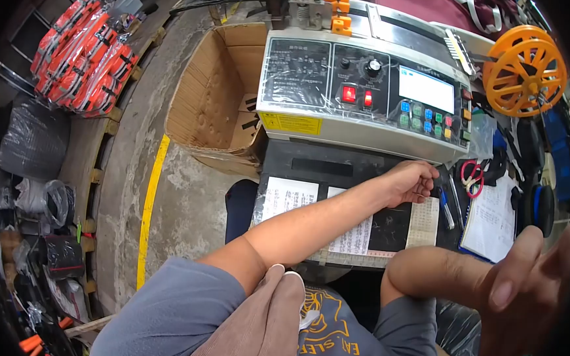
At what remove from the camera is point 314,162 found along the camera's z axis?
40.7 cm

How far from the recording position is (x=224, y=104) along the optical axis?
0.747m

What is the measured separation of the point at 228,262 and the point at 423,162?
15.94 inches

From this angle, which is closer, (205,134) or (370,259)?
(370,259)

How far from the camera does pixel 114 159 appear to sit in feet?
4.198

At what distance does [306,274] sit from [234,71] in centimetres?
102.7

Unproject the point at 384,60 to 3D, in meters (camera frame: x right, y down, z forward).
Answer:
(0.162, -0.190, 0.257)

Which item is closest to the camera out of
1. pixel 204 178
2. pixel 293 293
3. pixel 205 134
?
pixel 293 293

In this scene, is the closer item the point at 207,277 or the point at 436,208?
the point at 207,277

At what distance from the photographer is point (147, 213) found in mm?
1125

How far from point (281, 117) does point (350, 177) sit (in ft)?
0.610

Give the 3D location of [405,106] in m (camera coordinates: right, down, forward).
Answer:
(0.194, -0.114, 0.266)

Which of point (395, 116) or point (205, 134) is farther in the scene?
point (205, 134)

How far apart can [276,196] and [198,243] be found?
93.3 centimetres

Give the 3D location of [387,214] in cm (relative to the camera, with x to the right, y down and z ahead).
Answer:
(21.1, 7.5, 37.0)

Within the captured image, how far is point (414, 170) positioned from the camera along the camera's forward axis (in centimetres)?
29.6

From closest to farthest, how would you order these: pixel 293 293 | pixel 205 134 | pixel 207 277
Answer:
pixel 207 277 → pixel 293 293 → pixel 205 134

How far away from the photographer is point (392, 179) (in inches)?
12.22

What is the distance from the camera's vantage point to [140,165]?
47.68 inches

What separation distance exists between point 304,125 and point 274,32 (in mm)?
173

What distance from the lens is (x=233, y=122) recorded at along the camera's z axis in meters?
0.858

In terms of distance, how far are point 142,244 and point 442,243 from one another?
5.201 feet

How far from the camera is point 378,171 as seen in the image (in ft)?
1.286
